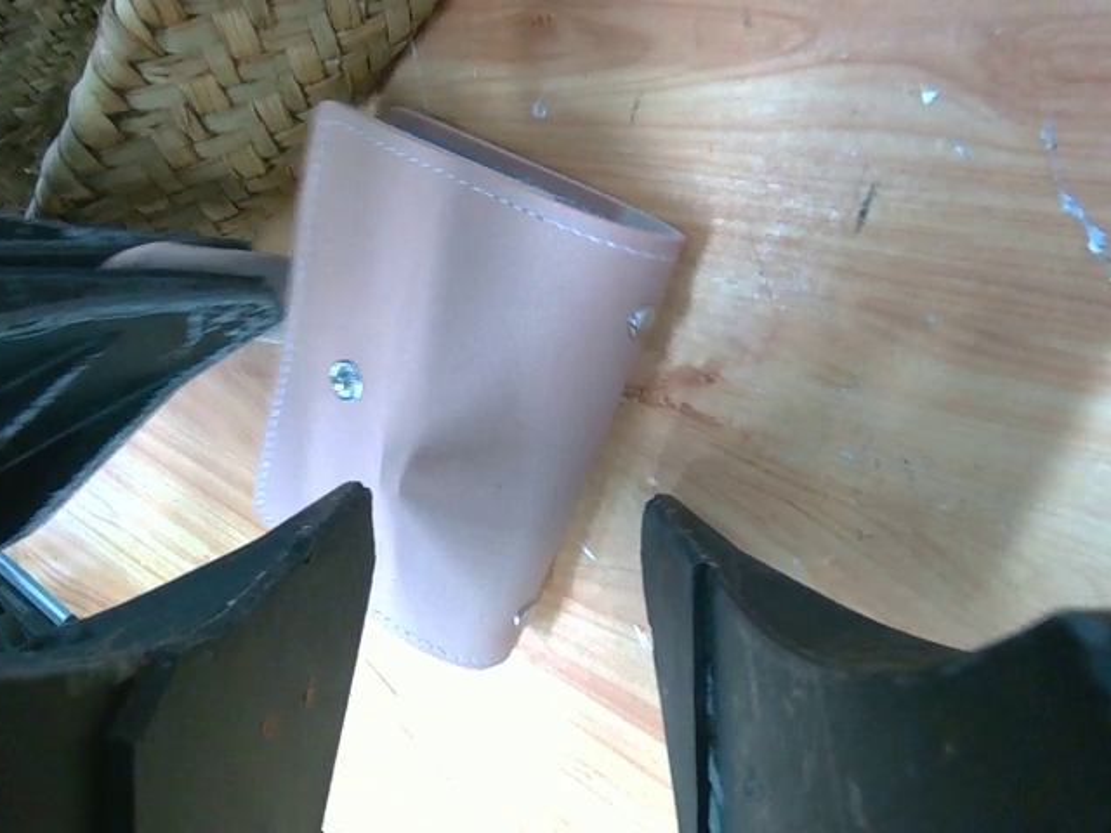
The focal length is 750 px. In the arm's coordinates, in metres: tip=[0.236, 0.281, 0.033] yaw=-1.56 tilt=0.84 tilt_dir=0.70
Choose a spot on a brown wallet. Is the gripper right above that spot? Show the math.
Brown wallet: pixel (479, 276)
Going straight down, the gripper lands at: (507, 501)
Offset right in the image ≈ -0.002 m
Offset up in the image ≈ 0.045 m
Image right, in the arm's axes = (cos(yaw), sin(yaw)) = (cos(-1.56), sin(-1.56)) = (0.011, -1.000)
Image up, in the arm's axes = (-sin(yaw), cos(yaw)) = (1.000, 0.011)
Move = offset right × image right + offset up × image up = -0.002 × (0.011, -1.000) + 0.045 × (1.000, 0.011) = (0.045, 0.002) m
Target = tip + move = (0.236, 0.281) + (0.045, 0.002) = (0.281, 0.283) m
Length of the move = √(0.045² + 0.002²) = 0.045 m
Lined up (within 0.02 m)? 0.045 ≥ 0.02, so no
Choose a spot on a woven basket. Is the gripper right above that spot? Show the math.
Woven basket: pixel (85, 111)
Going straight down, the gripper lands at: (507, 501)
Offset right in the image ≈ -0.056 m
Offset up in the image ≈ 0.075 m
Image right, in the arm's axes = (cos(yaw), sin(yaw)) = (cos(-1.56), sin(-1.56)) = (0.011, -1.000)
Image up, in the arm's axes = (-sin(yaw), cos(yaw)) = (1.000, 0.011)
Move = offset right × image right + offset up × image up = -0.056 × (0.011, -1.000) + 0.075 × (1.000, 0.011) = (0.074, 0.057) m
Target = tip + move = (0.236, 0.281) + (0.074, 0.057) = (0.310, 0.338) m
Length of the move = √(0.074² + 0.057²) = 0.093 m
Lined up (within 0.02 m)? 0.093 ≥ 0.02, so no
